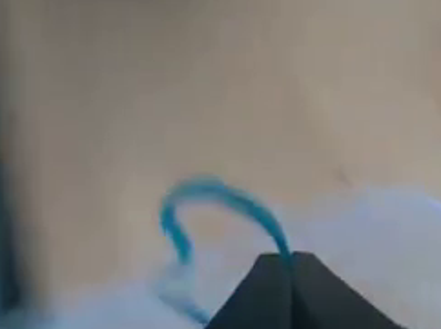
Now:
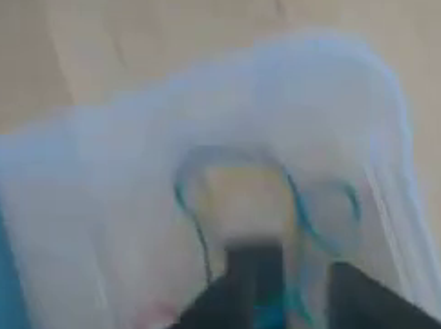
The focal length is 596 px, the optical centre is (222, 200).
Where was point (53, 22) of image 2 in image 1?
[125, 190]
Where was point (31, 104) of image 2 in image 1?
[97, 267]
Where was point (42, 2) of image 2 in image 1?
[116, 172]
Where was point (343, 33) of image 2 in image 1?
[408, 199]
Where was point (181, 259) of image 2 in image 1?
out of view
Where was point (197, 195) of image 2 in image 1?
out of view
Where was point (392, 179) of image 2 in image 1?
out of view
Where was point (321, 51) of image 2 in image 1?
[387, 217]
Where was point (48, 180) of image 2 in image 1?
out of view
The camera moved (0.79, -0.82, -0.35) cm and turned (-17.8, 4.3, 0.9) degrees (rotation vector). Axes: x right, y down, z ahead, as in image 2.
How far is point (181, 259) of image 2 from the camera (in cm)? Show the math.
In image 1: out of view, so can't triangulate
Estimated depth: about 23.6 cm
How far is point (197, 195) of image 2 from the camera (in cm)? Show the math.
In image 1: out of view, so can't triangulate
Estimated depth: about 23.5 cm
